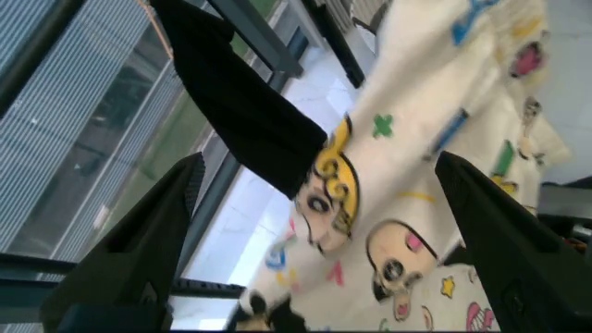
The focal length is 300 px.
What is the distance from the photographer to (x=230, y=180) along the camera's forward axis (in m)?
1.607

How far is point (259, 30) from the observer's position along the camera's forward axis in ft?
5.369

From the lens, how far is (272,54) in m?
1.814

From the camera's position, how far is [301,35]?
1.903 m

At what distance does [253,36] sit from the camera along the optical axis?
167.1 centimetres

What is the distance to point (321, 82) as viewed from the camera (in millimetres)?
1753

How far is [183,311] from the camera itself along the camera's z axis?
1446mm
